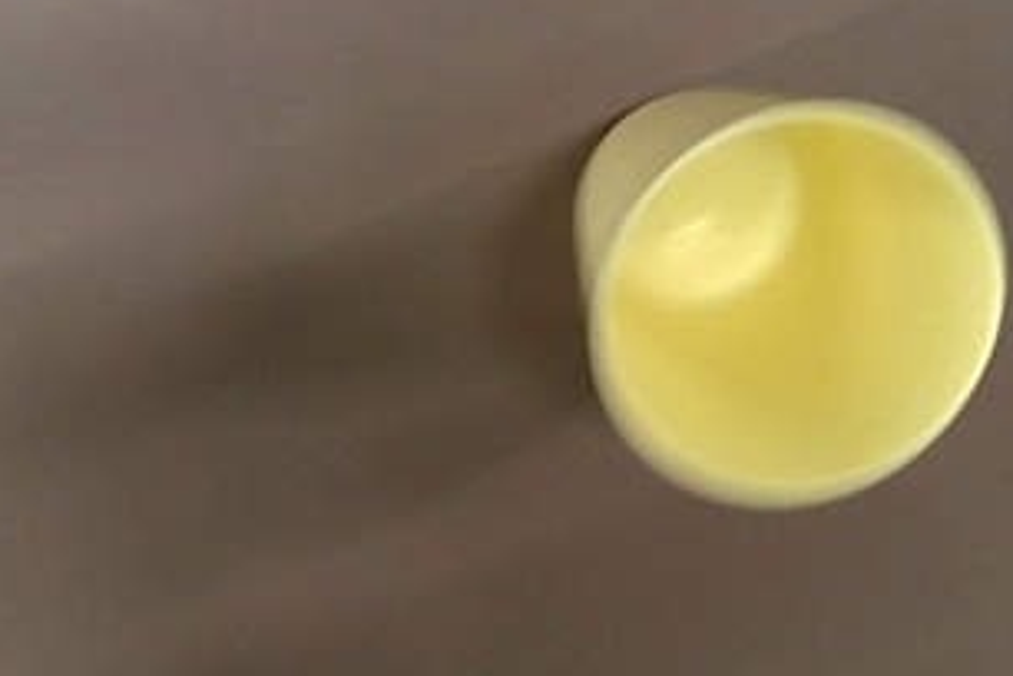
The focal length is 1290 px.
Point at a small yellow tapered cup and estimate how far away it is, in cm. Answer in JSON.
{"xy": [789, 256], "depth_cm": 31.6}
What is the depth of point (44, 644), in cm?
35.4
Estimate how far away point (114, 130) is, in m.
0.312
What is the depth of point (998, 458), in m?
0.348
